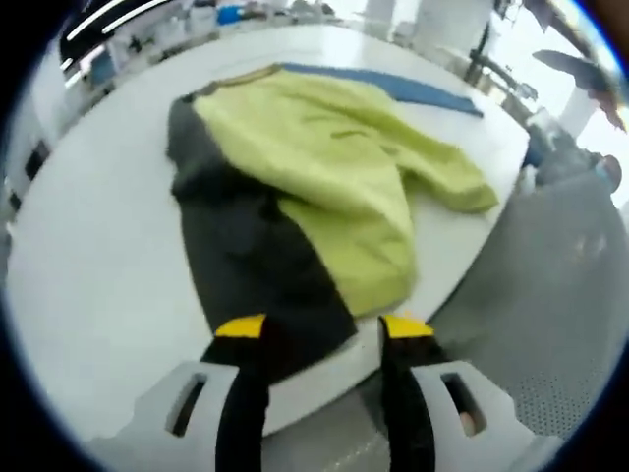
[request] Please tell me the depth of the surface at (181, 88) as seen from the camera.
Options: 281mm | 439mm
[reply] 281mm
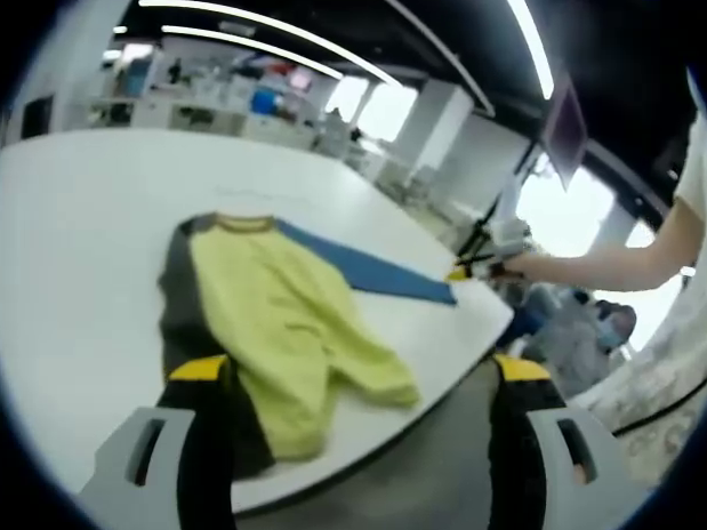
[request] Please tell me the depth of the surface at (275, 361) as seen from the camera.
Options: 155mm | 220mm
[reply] 220mm
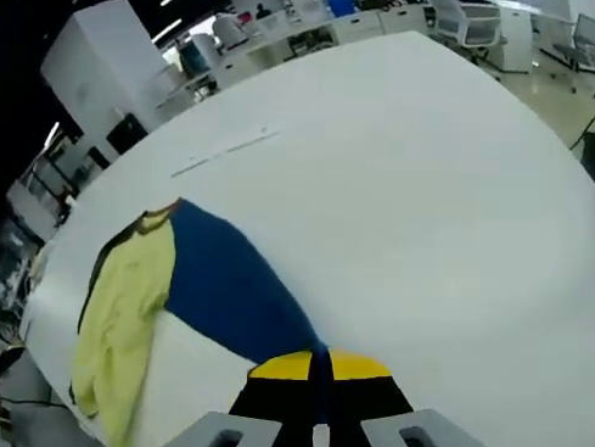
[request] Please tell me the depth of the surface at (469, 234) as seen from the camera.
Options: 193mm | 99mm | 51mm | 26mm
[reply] 193mm
